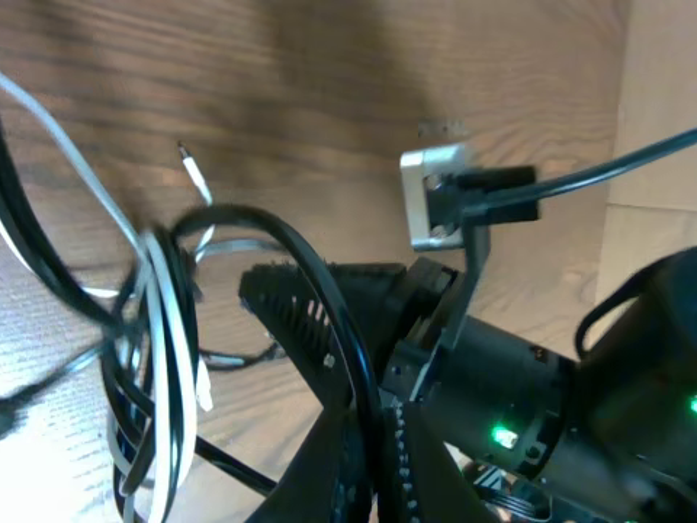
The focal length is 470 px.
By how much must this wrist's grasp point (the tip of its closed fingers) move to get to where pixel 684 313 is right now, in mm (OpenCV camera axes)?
(84, -20, 23)

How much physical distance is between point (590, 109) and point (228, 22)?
604mm

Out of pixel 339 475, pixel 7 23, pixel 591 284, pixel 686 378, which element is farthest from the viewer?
pixel 591 284

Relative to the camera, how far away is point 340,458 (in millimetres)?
72

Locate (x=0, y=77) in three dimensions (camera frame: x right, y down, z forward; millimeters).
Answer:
(-163, -86, 229)

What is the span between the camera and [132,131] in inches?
10.71

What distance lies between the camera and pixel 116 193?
10.70 inches

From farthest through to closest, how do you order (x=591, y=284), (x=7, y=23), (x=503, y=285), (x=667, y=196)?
1. (x=591, y=284)
2. (x=667, y=196)
3. (x=503, y=285)
4. (x=7, y=23)

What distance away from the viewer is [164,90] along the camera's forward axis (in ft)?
0.918

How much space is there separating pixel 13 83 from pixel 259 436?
27.5 centimetres

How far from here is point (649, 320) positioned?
126mm

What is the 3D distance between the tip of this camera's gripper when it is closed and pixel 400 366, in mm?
72

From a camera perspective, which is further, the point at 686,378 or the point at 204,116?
the point at 204,116

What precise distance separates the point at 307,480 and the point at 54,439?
270mm

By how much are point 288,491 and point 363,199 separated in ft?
1.157

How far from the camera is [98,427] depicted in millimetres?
286

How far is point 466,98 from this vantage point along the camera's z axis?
0.479 metres

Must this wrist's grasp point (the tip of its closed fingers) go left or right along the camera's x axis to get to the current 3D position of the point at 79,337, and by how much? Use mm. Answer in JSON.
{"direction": "left", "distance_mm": 155}

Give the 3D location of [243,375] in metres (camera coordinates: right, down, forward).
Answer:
(-0.077, 0.084, 0.350)

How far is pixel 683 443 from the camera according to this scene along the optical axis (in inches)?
4.87

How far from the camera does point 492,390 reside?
6.93 inches

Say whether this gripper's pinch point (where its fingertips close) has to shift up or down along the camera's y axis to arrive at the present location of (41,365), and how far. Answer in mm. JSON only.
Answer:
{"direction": "down", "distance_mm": 22}

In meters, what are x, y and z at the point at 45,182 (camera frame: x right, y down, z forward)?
(-0.154, -0.040, 0.248)

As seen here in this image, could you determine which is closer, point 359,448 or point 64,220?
point 359,448

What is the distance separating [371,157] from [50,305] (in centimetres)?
25.4

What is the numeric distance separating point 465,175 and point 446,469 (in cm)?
12.6
